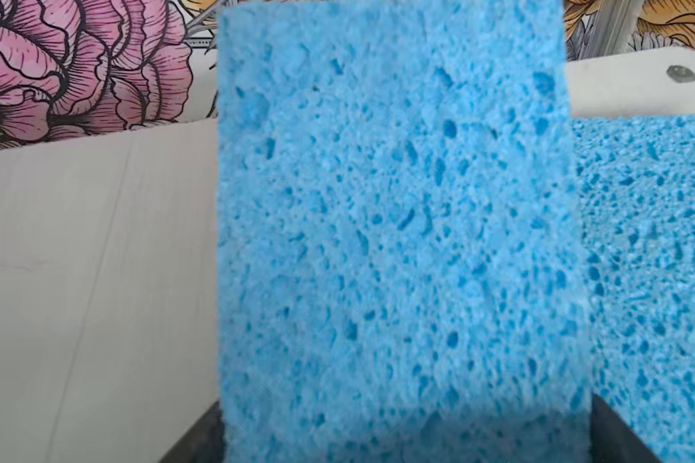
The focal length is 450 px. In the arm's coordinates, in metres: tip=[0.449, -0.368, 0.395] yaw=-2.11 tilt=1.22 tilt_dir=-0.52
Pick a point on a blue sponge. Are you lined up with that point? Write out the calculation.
Blue sponge: at (406, 303)
Where the gripper would land, going straight down: (406, 428)
Offset right in the picture ≈ 0.001 m
Offset up in the picture ≈ 0.012 m
Picture right, in the arm's axes = (cos(yaw), sin(yaw)) = (cos(-2.11), sin(-2.11)) = (-0.513, -0.858)
Picture up, in the arm's axes = (-sin(yaw), cos(yaw)) = (0.858, -0.513)
Move = offset right × picture right + offset up × picture up = 0.001 × (-0.513, -0.858) + 0.012 × (0.858, -0.513) = (0.010, -0.007) m
Target = tip + move = (0.449, -0.368) + (0.010, -0.007) = (0.459, -0.375) m
Distance to move = √(0.010² + (-0.007)²) = 0.012 m
Lined up (within 0.02 m)? 0.012 < 0.02, so yes
